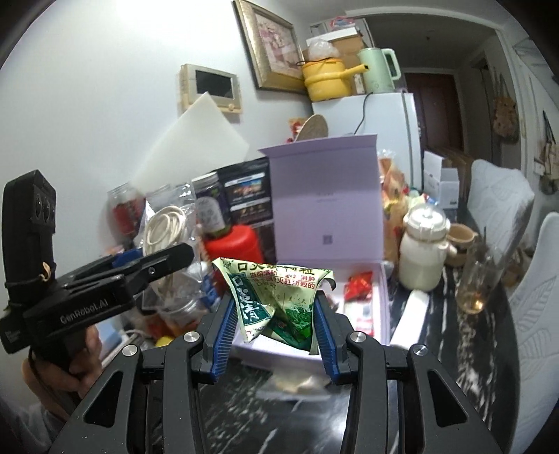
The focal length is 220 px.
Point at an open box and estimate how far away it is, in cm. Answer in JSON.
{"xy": [324, 195], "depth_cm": 40.6}
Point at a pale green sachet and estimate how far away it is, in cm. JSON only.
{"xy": [271, 300], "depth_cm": 11.0}
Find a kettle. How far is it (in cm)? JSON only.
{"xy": [378, 71], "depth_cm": 67.7}
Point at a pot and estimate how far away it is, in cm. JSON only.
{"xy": [326, 79], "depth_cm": 77.6}
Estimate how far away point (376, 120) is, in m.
0.801
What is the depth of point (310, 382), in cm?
22.1
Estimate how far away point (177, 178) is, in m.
0.472
